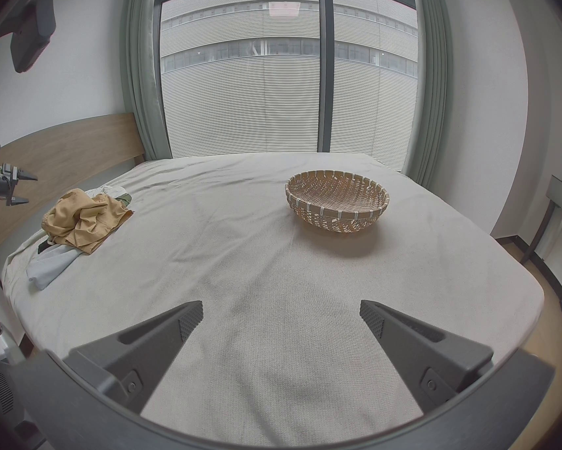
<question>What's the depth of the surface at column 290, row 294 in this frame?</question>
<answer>26.2 centimeters.</answer>
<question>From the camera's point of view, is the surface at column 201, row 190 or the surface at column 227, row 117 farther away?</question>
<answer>The surface at column 227, row 117.</answer>
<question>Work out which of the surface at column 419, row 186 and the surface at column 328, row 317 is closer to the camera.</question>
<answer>The surface at column 328, row 317.</answer>
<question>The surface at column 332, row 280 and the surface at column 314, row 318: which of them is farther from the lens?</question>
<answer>The surface at column 332, row 280.</answer>
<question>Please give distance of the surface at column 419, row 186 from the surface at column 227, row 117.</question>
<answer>144.0 centimeters.</answer>
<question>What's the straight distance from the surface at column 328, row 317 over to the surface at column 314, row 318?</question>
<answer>2.1 centimeters.</answer>
